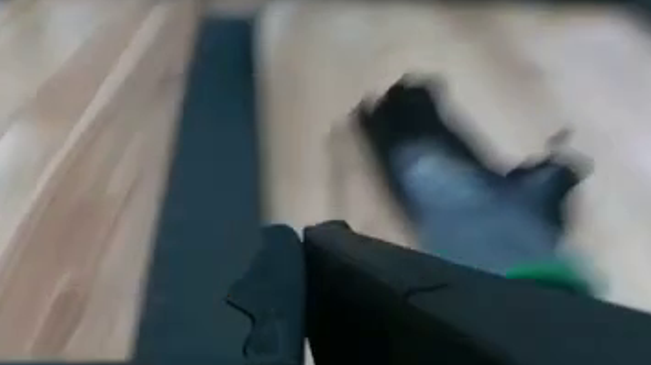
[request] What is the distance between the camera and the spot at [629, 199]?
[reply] Looks like 15.5 inches.
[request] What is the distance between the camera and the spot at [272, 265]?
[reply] Looks like 3.4 inches.
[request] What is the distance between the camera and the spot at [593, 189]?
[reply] Looks like 15.6 inches.
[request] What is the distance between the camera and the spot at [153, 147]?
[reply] Looks like 15.1 inches.
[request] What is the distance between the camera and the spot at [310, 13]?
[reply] Looks like 25.0 inches.
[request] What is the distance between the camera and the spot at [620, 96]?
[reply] Looks like 20.6 inches.
